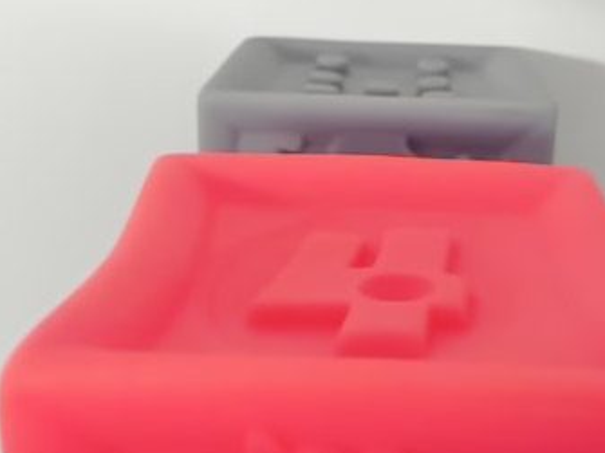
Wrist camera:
Prompt: Depth-wise, the point at (392, 136) or the point at (183, 107): which comes first? Tell me briefly.
Response: Going with the point at (392, 136).

Prompt: Depth of the point at (132, 390) from the viewer? Tell me briefly.
Response: 73mm or so.

Prompt: How far is the point at (535, 6) from where the picture was taken? Tell me briefly.
Response: It's 179mm away.

Prompt: For the log: distance between the point at (257, 17) and the point at (392, 136)? Tell me briefly.
Response: Estimated: 59mm.

Prompt: The point at (257, 17) — depth? Tell me briefly.
Response: The camera is 185mm from the point at (257, 17).

Prompt: what is distance between the point at (85, 18) and the point at (183, 107)
Tell me briefly.
Response: Approximately 26mm.

Prompt: Let me know the depth of the point at (85, 18). Tell me briefly.
Response: Somewhere near 188mm.

